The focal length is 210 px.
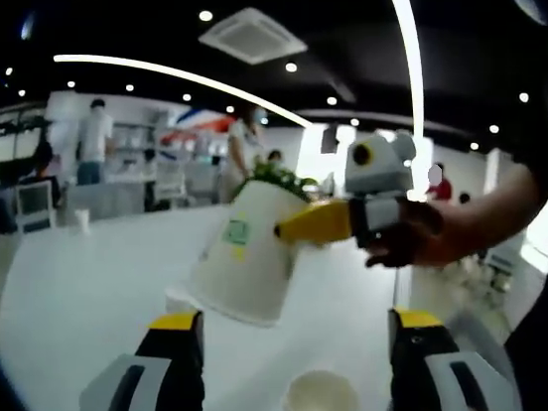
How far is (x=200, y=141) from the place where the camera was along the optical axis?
4.079m

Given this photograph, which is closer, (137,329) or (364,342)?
(137,329)

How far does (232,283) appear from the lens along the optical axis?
113 millimetres

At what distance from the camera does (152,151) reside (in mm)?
4206

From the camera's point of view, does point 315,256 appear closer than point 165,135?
Yes

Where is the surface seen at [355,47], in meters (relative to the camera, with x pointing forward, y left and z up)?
(2.124, -1.039, 2.192)

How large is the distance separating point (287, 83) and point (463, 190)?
15.099 feet

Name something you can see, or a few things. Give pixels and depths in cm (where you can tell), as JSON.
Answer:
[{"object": "white table", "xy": [80, 286]}, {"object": "leafy plant", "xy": [274, 180]}, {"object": "held cup", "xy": [244, 266], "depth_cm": 11.6}]

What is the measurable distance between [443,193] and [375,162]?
3799 millimetres

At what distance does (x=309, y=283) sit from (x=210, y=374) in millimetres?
378

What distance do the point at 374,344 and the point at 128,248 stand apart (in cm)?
74.5

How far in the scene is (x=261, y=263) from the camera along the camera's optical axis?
11.9cm

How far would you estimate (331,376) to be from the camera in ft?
0.531

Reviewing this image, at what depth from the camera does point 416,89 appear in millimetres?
2107

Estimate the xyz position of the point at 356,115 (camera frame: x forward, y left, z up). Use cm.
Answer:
(436.9, -188.3, 213.8)

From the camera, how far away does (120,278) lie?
1.357 ft

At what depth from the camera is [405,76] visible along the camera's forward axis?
2.431m

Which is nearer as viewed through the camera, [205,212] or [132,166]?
[205,212]
